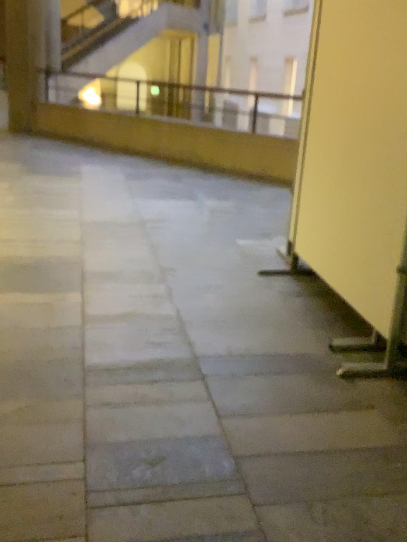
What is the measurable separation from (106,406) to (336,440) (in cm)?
79

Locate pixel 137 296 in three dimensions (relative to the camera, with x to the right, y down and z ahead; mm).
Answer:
(-337, 127, 3136)

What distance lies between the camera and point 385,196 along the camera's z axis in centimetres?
250

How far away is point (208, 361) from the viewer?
253cm

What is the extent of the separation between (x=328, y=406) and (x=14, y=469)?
42.9 inches

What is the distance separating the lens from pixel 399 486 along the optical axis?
184cm

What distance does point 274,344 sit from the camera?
2712 mm

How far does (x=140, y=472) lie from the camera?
183 cm

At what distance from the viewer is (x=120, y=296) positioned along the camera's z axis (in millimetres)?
3122

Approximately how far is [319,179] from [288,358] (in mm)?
1097

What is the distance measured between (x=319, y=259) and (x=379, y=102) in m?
0.99

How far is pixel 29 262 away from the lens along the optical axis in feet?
11.5

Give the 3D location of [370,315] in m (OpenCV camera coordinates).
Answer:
(0.72, 0.19, 2.66)

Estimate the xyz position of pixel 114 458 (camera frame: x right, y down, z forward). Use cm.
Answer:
(-27, 56, 188)

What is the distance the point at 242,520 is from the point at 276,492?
158 millimetres

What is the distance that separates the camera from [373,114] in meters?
2.59

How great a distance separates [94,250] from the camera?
3.78 metres
